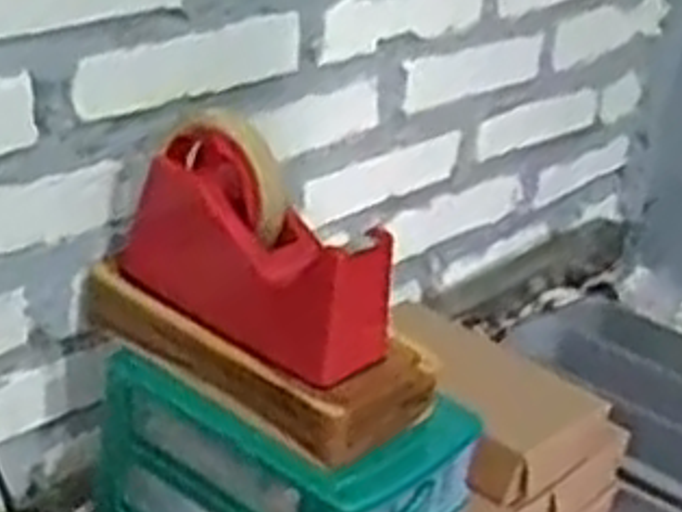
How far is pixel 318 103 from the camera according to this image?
3.053 feet

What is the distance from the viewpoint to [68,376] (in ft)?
2.81

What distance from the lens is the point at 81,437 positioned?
0.87 metres

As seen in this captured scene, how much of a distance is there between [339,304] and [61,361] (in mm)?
211

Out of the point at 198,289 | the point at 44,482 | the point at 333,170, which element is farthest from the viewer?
the point at 333,170

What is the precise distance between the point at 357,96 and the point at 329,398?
302 millimetres

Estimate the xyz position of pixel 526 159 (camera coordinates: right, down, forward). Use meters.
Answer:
(0.156, -0.081, 1.182)

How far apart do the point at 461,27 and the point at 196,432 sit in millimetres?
413

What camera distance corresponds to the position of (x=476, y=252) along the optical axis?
1.17m

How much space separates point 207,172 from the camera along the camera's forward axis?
0.79 m

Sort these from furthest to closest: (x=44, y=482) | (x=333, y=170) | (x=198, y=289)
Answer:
1. (x=333, y=170)
2. (x=44, y=482)
3. (x=198, y=289)

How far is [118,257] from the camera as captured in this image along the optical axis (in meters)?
0.81

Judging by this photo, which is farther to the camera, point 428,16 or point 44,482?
point 428,16

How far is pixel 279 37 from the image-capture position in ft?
2.87

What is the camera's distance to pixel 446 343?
3.351 feet

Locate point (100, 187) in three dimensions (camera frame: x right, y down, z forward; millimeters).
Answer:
(-139, -40, 801)

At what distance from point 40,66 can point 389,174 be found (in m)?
0.36

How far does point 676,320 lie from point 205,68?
579mm

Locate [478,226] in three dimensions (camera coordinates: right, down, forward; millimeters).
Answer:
(114, -24, 1161)

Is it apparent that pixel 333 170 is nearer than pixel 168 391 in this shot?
No

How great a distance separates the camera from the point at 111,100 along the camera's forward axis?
78.5 cm

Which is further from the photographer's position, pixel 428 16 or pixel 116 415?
pixel 428 16

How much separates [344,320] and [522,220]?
0.49 metres
